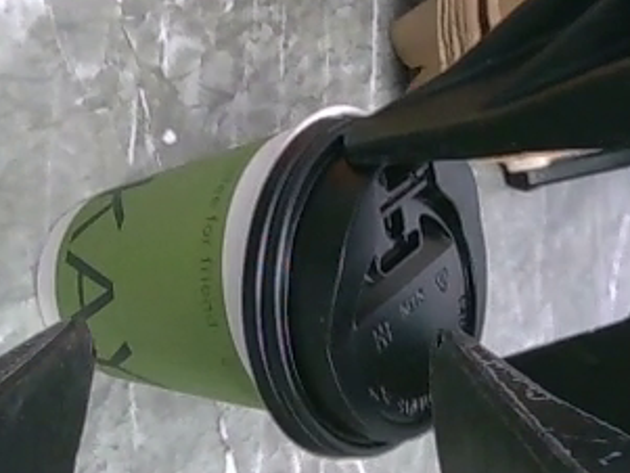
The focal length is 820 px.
Query: Work out how far the takeout coffee seen at (176, 294) is from the camera's viewpoint. In cm, please. Tell me briefly.
Result: The takeout coffee seen at (176, 294) is at a depth of 21.5 cm.
Query: Depth to the spot at (614, 220), please. In cm, please. Tell me briefly.
Result: From where the picture was taken, the spot at (614, 220) is about 73.9 cm away.
Query: In this picture, how far from the camera is the spot at (549, 281) in cm? Tell me briefly.
Result: The distance from the camera to the spot at (549, 281) is 61.0 cm.
Query: What's the camera's distance to the spot at (381, 1) in cm? Tell me briefly.
Result: In this image, the depth of the spot at (381, 1) is roughly 44.5 cm.
